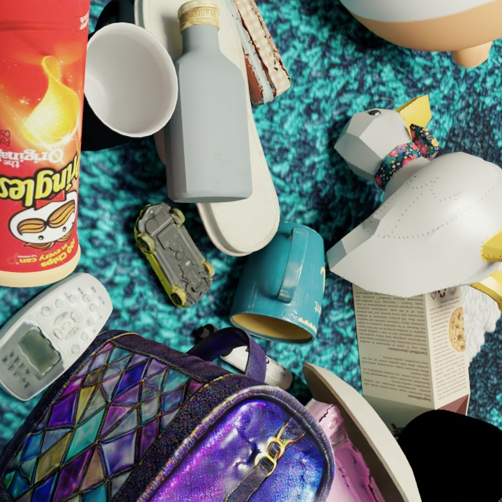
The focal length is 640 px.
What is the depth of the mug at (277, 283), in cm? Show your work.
Opposite edges: (281, 223), (281, 342)
Physical size ≈ 11.5 cm
Apparent size = 342 - 223 = 119 px
Depth = focal length × physical size / apparent size = 640 × 11.5 / 119 = 61.8 cm
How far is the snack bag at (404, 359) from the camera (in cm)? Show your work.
Opposite edges: (395, 296), (395, 434)
Physical size ≈ 15.9 cm
Apparent size = 434 - 296 = 138 px
Depth = focal length × physical size / apparent size = 640 × 15.9 / 138 = 73.7 cm
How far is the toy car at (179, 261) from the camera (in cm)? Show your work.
Opposite edges: (145, 206), (201, 297)
Physical size ≈ 9.8 cm
Apparent size = √((201 - 145)² + (297 - 206)²) = 107 px
Depth = focal length × physical size / apparent size = 640 × 9.8 / 107 = 58.6 cm
